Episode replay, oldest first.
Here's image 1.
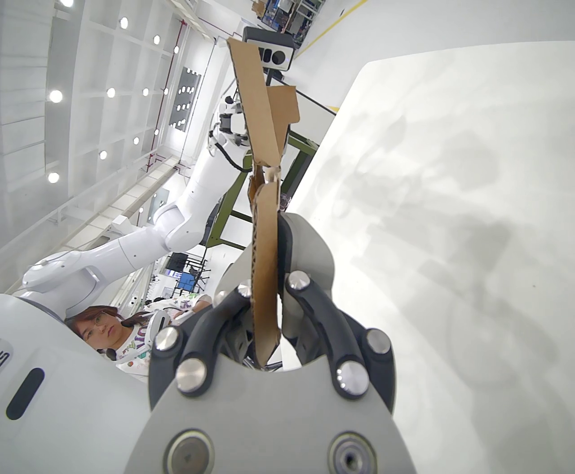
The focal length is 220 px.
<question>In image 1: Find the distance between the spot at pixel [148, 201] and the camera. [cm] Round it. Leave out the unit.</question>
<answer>553</answer>
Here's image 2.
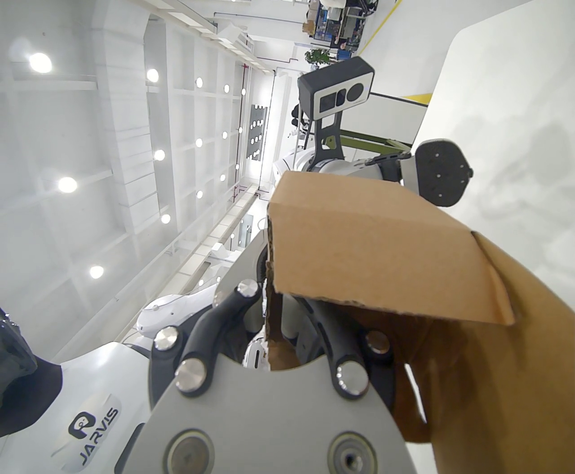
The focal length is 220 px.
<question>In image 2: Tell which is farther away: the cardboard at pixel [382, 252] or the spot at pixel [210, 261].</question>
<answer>spot at pixel [210, 261]</answer>
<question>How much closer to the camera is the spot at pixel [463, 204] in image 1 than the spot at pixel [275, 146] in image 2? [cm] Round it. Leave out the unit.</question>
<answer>597</answer>
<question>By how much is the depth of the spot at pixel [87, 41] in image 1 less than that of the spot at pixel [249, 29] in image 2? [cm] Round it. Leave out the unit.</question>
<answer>100</answer>
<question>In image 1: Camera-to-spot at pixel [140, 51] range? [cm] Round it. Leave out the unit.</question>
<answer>433</answer>
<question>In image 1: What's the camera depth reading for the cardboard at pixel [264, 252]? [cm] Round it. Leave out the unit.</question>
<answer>9</answer>
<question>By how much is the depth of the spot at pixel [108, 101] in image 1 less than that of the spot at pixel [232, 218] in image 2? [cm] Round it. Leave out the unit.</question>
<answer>227</answer>
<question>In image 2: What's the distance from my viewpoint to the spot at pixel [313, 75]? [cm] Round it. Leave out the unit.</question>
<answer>20</answer>
